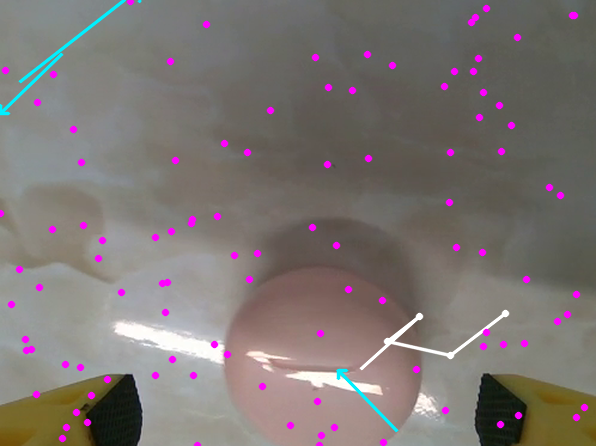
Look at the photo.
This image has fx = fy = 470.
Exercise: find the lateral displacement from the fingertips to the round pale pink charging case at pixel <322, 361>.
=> 0.3 centimeters to the right
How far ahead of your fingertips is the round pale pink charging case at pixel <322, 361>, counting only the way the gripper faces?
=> 1.7 centimeters
